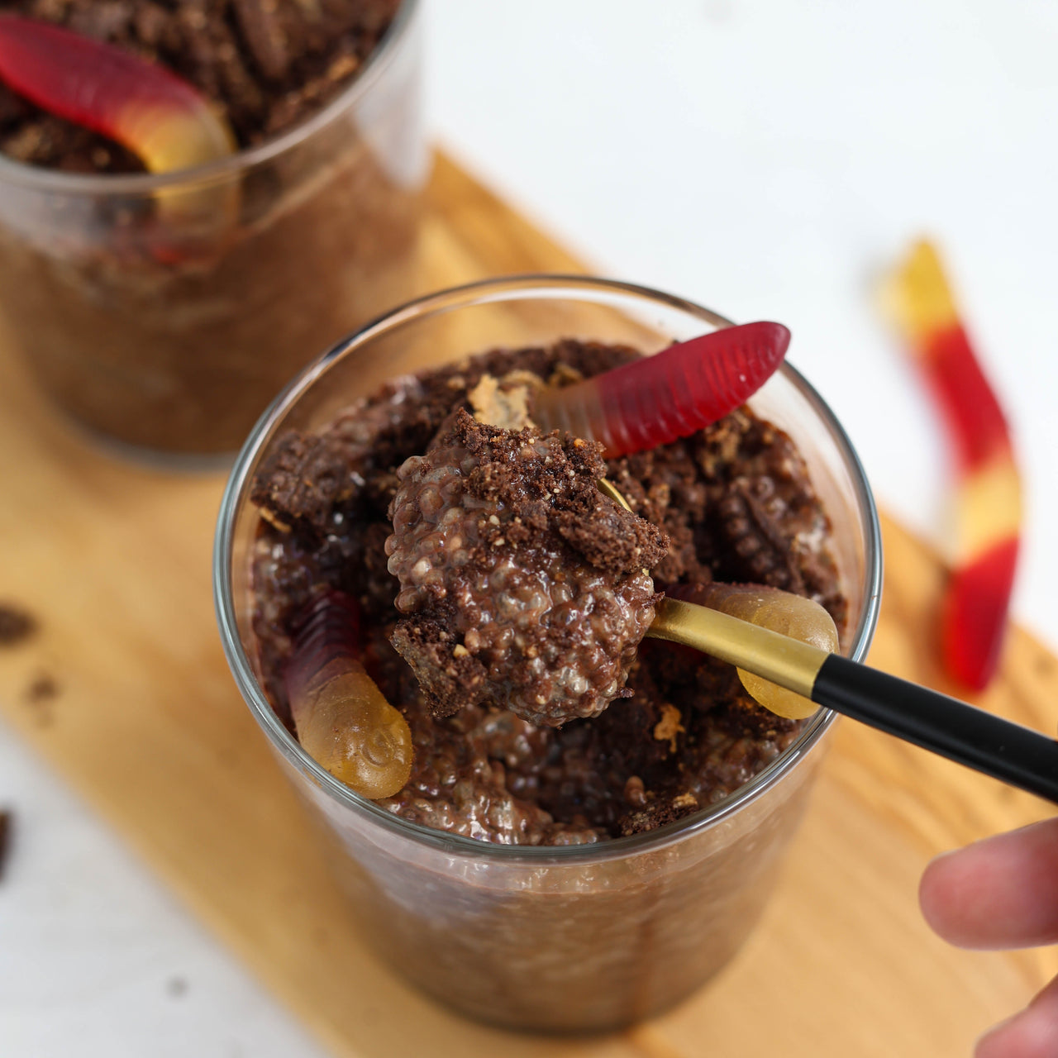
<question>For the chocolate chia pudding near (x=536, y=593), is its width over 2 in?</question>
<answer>Yep</answer>
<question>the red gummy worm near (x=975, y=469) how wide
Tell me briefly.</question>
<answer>Just about 0.4 in.</answer>
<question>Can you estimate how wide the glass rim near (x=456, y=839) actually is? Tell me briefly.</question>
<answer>It's about 2.9 in across.</answer>
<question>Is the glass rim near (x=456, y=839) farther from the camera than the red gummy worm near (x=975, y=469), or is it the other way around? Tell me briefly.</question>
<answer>That's the red gummy worm.</answer>
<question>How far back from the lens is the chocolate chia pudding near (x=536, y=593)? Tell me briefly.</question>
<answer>About 7.7 in.</answer>
